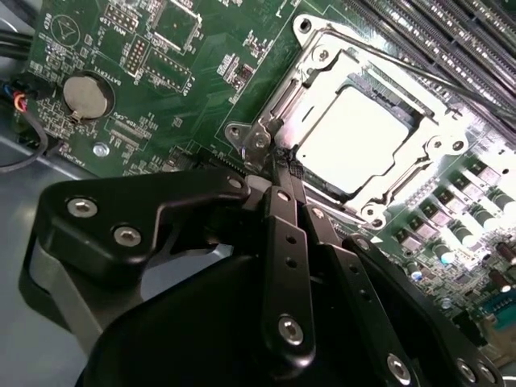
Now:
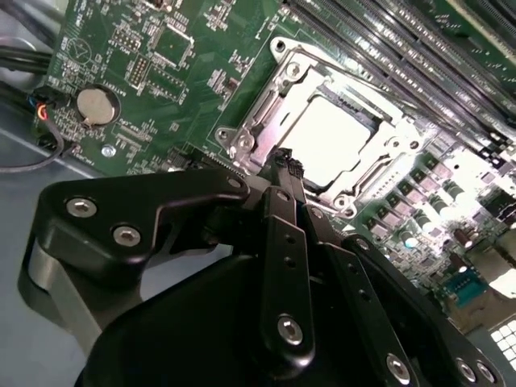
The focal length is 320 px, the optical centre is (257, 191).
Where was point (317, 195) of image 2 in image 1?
[342, 203]
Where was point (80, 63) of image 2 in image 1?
[66, 45]
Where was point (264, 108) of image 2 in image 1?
[283, 100]
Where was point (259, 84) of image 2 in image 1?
[278, 72]
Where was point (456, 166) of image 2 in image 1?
[505, 170]
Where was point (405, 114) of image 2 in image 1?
[449, 109]
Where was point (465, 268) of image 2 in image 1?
[508, 287]
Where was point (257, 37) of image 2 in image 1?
[278, 15]
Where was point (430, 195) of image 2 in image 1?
[471, 204]
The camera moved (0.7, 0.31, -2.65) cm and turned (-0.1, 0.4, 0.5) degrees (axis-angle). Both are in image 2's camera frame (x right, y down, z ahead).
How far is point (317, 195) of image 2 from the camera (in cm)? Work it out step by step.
In image 1: (342, 203)
Lens distortion: small
Corrected for the turn = (342, 203) rotated by (0.1, -0.4, -0.5) degrees = (340, 202)
Parallax in x = 340 − 317 = 23 px
Pixels from centre = 340 − 257 = 83 px
Depth = (focal length × move right − pixels from centre × move ahead) / parallax = (320 × 0.7 − 83 × (-2.65)) / 23 = (224 − (-219.95)) / 23 = 443.95 / 23 = 19.3 cm
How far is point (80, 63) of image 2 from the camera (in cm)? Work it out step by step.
In image 1: (66, 45)
Lens distortion: small
Corrected for the turn = (66, 45) rotated by (0.1, -0.4, -0.5) degrees = (62, 45)
Parallax in x = 62 − 80 = -18 px
Pixels from centre = 62 − 257 = -195 px
Depth = (focal length × move right − pixels from centre × move ahead) / parallax = (320 × 0.7 − (-195) × (-2.65)) / (-18) = (224 − 516.75) / (-18) = -292.75 / (-18) = 16.3 cm
